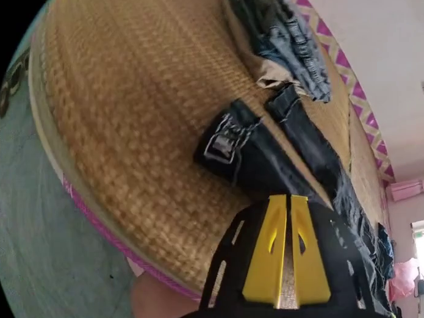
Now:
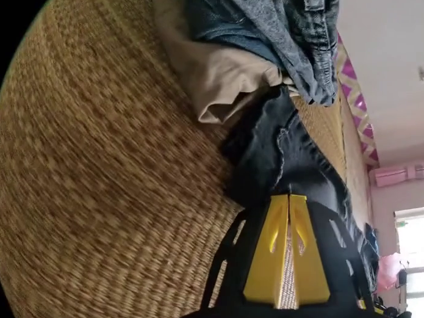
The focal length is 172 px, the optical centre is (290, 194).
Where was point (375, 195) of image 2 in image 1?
[392, 209]
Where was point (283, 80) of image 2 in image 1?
[292, 81]
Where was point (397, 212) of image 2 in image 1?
[414, 223]
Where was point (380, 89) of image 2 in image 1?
[388, 106]
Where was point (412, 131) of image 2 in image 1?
[423, 144]
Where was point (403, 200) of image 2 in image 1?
[420, 211]
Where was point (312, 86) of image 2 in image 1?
[310, 84]
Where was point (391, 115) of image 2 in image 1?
[401, 129]
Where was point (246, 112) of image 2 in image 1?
[274, 91]
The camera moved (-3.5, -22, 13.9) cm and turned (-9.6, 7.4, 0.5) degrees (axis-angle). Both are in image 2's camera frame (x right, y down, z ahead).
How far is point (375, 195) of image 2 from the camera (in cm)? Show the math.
Same point in image 1: (392, 209)
Lens distortion: too large to triangulate
Estimated depth ≈ 246.1 cm
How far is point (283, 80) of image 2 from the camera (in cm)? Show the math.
Same point in image 1: (292, 81)
Lens distortion: too large to triangulate
Estimated depth ≈ 23.2 cm
